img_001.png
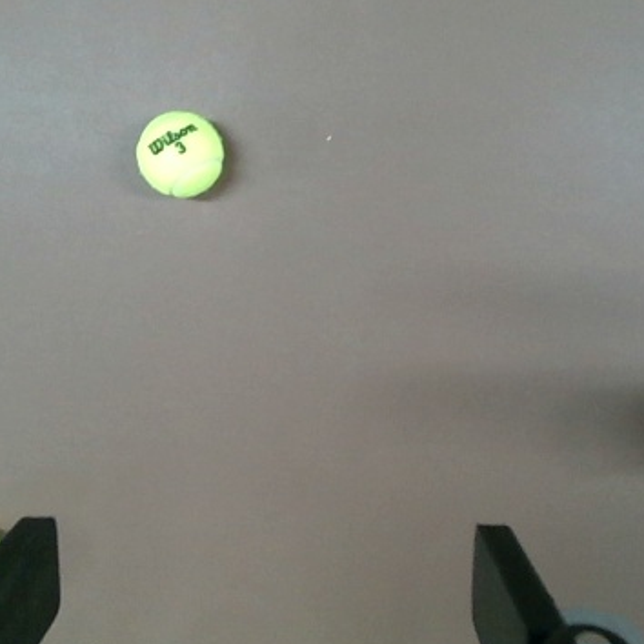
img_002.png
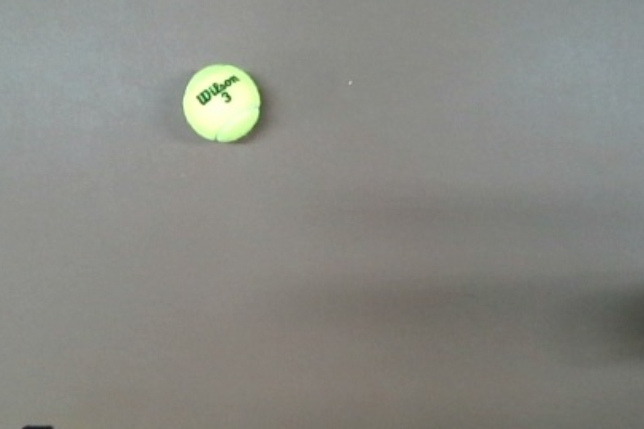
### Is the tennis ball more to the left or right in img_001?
left

